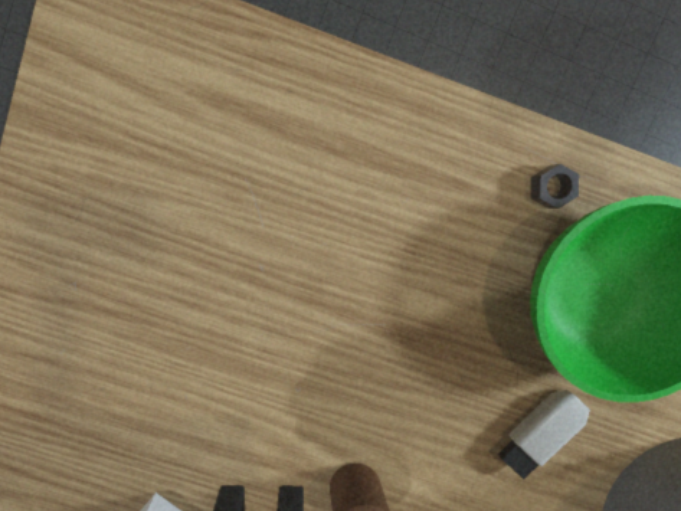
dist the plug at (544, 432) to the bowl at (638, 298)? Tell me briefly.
About 0.073 m, straight-line.
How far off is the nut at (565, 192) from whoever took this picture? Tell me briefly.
About 0.205 m from the camera.
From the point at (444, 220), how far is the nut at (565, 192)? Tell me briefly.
Around 0.051 m.
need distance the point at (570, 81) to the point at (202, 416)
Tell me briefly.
approx 0.218 m
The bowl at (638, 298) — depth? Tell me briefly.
0.215 m from the camera.
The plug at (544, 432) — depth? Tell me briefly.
Approximately 0.210 m.
